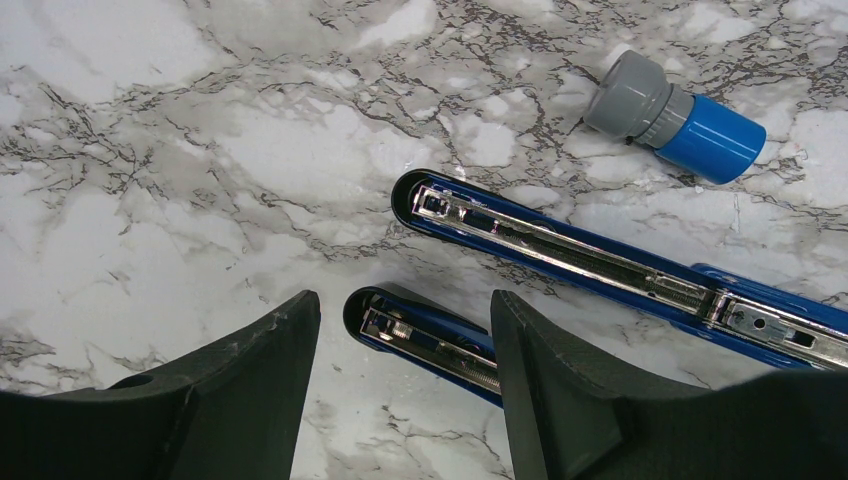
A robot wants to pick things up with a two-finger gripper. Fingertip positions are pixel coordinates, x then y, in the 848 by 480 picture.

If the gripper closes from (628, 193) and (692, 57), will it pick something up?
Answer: Yes

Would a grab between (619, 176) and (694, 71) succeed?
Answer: Yes

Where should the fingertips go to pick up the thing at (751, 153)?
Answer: [[633, 175], [695, 75]]

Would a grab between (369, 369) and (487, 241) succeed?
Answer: No

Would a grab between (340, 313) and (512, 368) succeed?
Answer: Yes

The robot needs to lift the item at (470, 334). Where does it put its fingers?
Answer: [[413, 370], [447, 283]]

